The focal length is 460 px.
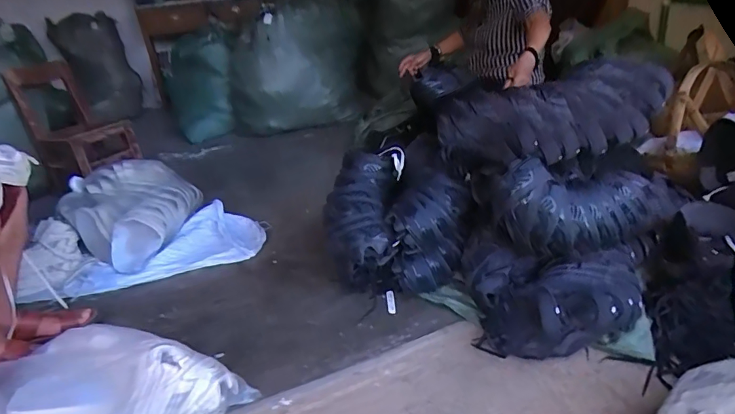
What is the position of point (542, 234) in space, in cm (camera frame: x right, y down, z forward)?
(34.7, 5.5, 91.1)

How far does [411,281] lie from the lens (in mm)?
1087

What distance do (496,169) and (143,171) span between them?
139.5cm

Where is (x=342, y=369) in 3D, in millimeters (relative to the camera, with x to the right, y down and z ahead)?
(-52, 337, 948)

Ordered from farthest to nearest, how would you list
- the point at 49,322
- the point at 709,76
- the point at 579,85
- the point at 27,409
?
the point at 709,76
the point at 49,322
the point at 579,85
the point at 27,409

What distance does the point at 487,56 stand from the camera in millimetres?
1902

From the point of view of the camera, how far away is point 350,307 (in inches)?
45.38

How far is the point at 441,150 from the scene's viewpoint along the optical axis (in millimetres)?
1040

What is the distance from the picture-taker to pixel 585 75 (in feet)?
3.19

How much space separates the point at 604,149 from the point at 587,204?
115mm

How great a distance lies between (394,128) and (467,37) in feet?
2.15

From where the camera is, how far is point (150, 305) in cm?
134.4

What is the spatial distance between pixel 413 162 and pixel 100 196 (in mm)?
1273

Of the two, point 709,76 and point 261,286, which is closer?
point 261,286

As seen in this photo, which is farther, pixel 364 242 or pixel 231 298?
pixel 231 298

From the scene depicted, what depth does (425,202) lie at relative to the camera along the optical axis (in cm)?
104.9

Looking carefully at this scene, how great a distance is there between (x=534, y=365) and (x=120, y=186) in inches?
62.43

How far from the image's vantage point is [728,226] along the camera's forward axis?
1.01 m

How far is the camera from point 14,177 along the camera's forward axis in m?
1.17

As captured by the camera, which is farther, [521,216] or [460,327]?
[460,327]

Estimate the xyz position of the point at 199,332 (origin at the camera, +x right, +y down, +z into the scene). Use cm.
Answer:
(-42.2, 31.5, 115.1)

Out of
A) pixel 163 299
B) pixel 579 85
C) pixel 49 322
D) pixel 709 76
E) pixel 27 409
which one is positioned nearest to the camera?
pixel 27 409
